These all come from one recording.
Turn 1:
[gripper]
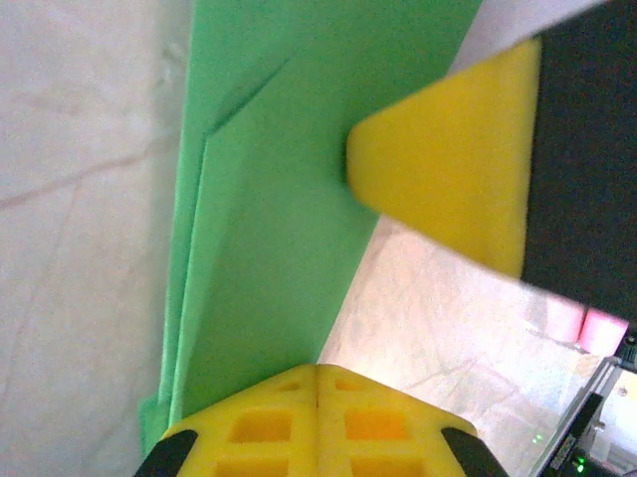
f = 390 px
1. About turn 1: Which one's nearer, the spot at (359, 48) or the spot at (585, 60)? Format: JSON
{"result": "spot at (585, 60)"}
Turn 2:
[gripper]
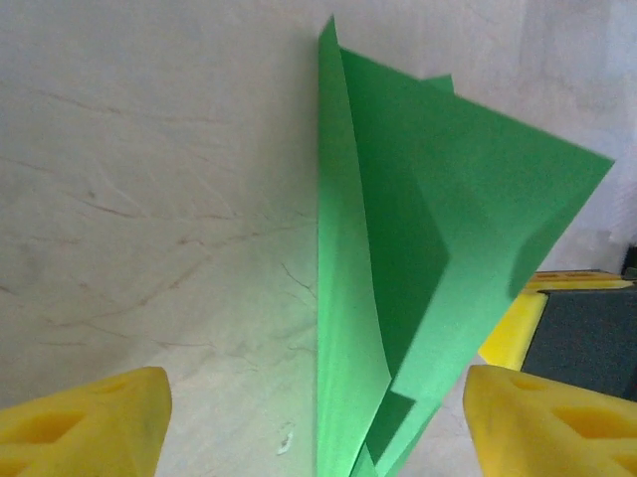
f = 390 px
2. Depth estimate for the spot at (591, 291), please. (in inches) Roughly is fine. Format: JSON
{"result_in": 5}
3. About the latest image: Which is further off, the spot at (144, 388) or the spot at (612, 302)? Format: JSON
{"result": "spot at (612, 302)"}
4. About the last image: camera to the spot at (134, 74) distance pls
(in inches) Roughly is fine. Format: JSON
{"result_in": 4}
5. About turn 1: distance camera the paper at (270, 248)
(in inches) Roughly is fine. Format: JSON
{"result_in": 3}
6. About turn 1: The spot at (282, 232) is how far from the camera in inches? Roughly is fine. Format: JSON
{"result_in": 3}
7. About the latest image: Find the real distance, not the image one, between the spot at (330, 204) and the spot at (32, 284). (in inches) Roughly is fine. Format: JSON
{"result_in": 3}
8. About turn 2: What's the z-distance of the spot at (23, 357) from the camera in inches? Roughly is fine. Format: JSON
{"result_in": 3}
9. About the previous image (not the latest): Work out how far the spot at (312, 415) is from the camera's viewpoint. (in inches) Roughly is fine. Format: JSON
{"result_in": 3}
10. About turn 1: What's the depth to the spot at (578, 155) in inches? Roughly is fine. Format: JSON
{"result_in": 2}
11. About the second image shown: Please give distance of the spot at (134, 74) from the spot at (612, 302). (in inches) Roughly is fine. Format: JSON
{"result_in": 6}
